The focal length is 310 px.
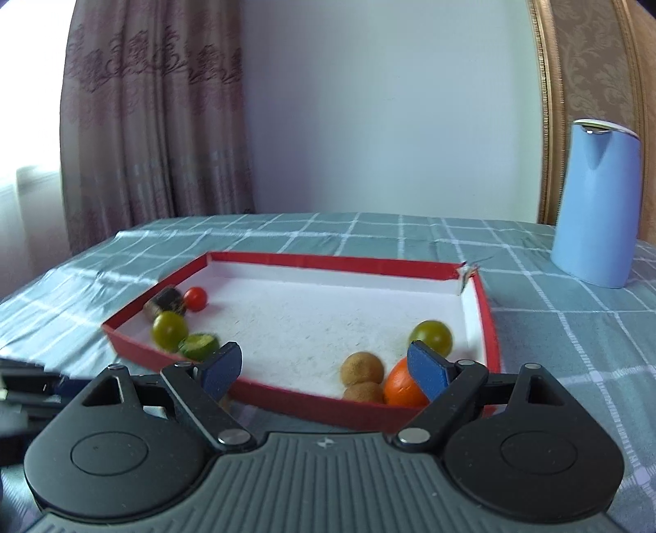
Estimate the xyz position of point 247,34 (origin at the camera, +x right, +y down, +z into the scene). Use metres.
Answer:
(-0.357, -1.104, 1.069)

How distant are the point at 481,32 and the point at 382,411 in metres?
1.155

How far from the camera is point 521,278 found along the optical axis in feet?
1.102

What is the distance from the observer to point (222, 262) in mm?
376

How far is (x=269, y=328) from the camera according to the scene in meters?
0.274

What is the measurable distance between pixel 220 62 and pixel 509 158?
1.236 meters

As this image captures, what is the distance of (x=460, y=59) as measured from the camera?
30.67 inches

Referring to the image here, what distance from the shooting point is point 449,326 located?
25.7 cm

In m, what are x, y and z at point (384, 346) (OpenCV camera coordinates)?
(0.049, 0.060, 0.243)

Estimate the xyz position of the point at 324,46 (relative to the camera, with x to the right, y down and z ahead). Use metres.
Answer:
(-0.002, -0.895, 0.973)

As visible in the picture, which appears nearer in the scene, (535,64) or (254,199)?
(535,64)

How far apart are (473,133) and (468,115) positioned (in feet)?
0.205

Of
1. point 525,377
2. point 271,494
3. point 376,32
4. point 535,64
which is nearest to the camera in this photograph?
point 271,494

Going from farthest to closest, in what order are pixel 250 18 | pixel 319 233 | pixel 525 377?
pixel 250 18 > pixel 319 233 > pixel 525 377

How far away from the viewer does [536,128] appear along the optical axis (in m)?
0.741

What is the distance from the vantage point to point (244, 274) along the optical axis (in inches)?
14.58

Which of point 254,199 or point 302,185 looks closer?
point 302,185

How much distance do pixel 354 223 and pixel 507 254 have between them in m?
0.287

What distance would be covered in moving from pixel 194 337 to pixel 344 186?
1.066m

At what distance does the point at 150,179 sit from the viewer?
896mm

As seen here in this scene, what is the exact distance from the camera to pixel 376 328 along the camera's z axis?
26.7 centimetres

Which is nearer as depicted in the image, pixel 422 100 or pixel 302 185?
pixel 422 100

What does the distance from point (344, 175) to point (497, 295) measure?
966 mm
